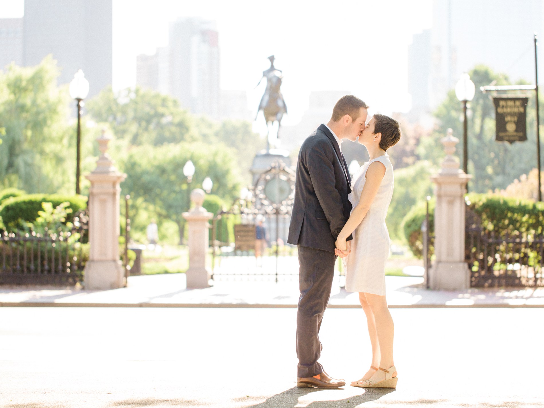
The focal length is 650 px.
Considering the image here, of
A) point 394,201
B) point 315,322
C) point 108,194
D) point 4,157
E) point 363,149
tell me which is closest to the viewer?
point 315,322

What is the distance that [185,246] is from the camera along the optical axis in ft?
133

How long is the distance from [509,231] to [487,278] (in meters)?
1.17

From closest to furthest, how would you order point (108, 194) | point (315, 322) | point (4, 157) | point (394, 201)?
point (315, 322), point (108, 194), point (4, 157), point (394, 201)

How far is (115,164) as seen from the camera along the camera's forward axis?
41.9 m

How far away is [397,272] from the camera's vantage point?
17.2 metres

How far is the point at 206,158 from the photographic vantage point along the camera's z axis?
142 ft

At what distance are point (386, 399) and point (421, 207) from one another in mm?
12093

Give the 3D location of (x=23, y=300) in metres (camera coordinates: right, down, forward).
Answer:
(-4.09, 1.59, 10.72)

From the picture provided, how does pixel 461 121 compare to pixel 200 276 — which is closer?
pixel 200 276

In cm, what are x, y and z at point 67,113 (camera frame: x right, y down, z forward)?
(-977, -433, 3113)

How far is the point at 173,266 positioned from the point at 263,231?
411 centimetres

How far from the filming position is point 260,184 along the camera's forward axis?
28327 millimetres

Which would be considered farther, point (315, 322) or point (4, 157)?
point (4, 157)

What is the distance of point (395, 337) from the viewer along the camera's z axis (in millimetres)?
7371

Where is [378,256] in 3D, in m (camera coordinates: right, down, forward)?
(0.76, 0.38, 4.70)

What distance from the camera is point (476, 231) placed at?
1275 centimetres

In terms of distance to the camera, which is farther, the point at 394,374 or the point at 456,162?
the point at 456,162

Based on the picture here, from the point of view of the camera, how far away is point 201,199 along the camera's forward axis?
44.0 feet

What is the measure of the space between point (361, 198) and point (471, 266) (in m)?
9.07

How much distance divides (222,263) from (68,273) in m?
8.88

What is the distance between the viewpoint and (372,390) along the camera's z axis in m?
4.68

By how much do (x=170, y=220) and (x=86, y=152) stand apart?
27.5 ft
